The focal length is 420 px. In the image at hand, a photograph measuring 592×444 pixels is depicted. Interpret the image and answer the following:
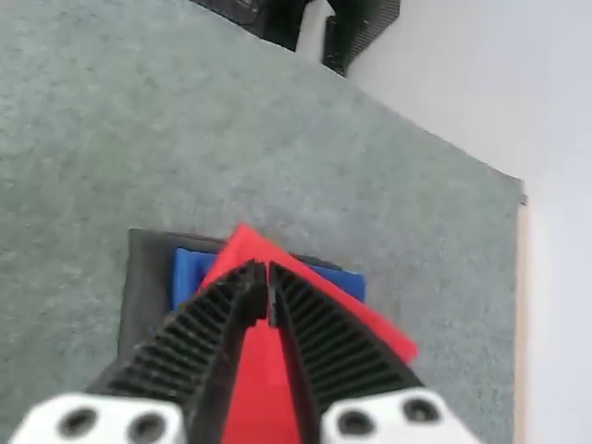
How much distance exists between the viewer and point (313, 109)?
412 mm

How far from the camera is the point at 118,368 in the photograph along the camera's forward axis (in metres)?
0.086

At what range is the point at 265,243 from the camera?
11.86 inches

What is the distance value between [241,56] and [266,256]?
0.662 ft

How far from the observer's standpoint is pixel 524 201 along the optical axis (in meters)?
0.519

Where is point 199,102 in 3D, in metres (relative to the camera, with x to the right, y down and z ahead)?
(-0.079, -0.098, 0.362)

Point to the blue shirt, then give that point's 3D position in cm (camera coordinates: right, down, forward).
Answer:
(190,272), at (-7.2, 4.0, 30.2)

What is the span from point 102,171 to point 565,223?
1.613 ft

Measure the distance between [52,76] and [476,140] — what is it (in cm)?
55.5

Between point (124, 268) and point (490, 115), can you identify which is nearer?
point (124, 268)

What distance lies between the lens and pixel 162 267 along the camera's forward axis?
303 mm

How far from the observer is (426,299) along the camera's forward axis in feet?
1.375

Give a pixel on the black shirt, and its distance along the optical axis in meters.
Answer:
[149, 278], 0.298 meters

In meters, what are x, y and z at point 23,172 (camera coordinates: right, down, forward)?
(-0.185, -0.031, 0.293)

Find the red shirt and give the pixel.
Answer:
(370, 319)

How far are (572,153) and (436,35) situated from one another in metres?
0.392

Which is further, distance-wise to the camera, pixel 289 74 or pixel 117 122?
pixel 289 74

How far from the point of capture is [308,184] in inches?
15.37

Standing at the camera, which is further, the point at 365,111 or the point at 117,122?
the point at 365,111

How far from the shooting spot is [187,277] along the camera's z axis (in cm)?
30.1
